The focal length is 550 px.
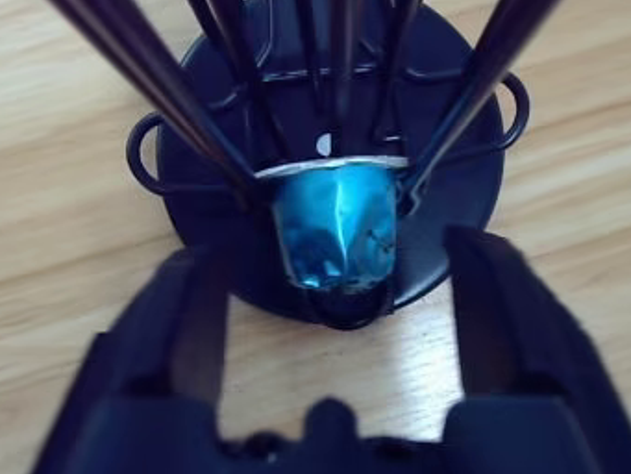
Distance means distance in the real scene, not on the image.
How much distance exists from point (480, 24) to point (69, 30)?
137 millimetres

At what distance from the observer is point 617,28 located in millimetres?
183

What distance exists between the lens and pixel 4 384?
0.179 metres

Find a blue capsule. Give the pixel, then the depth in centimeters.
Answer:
(332, 232), 13.2 centimeters

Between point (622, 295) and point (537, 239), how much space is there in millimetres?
32

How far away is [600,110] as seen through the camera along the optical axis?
180 mm

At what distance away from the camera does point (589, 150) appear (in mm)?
179

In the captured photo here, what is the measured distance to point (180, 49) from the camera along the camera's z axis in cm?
18.8

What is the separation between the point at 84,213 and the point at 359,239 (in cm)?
10.0

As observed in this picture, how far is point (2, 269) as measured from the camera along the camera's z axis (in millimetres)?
183

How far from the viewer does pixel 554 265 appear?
0.576 ft

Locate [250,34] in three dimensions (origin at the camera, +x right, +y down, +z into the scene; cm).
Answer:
(-2.0, -6.3, 17.7)

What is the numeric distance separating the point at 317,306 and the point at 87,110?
0.101m

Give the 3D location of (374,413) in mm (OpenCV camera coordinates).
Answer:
(19, 57, 173)

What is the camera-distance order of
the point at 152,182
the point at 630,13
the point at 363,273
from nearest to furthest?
the point at 363,273
the point at 152,182
the point at 630,13

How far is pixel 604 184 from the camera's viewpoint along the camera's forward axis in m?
0.178

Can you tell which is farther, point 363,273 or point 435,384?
point 435,384

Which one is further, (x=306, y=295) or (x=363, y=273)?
(x=306, y=295)
